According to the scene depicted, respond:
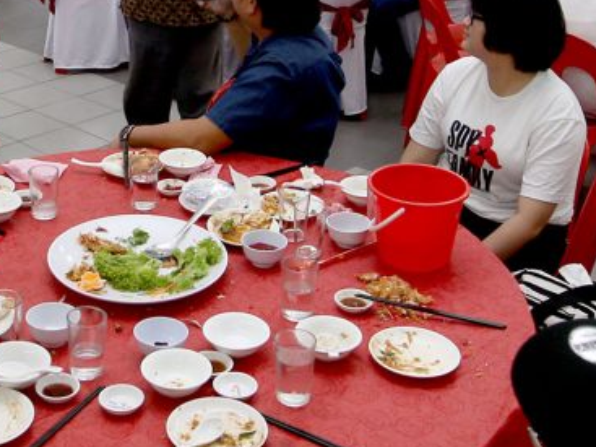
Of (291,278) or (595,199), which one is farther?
(595,199)

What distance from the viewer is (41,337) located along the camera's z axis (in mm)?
2047

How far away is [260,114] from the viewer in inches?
115

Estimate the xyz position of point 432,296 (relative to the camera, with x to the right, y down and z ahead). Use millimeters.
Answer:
(282, 152, 2311)

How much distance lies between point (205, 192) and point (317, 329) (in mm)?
630

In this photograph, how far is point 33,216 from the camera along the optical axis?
2548 mm

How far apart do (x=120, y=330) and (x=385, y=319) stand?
0.53 metres

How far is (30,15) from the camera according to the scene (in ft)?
24.5

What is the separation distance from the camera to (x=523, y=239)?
2842 millimetres

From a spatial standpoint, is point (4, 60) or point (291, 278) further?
point (4, 60)

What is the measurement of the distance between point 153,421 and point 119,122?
380cm

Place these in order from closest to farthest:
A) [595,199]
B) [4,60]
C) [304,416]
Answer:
[304,416] → [595,199] → [4,60]

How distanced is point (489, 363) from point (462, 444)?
0.89 ft

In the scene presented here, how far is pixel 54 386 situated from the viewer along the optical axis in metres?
1.91

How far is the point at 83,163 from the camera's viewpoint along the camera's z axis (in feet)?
9.43

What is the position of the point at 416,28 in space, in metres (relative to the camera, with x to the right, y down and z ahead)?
(0.67, -1.12, 6.14)

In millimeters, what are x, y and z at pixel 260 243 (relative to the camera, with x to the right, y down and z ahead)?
(-85, 41, 2393)

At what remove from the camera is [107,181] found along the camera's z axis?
2.78 metres

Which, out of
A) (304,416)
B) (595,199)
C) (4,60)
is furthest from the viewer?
(4,60)

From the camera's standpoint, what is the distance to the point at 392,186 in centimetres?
255

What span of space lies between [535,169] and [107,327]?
4.22 feet

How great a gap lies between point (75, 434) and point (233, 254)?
73 centimetres
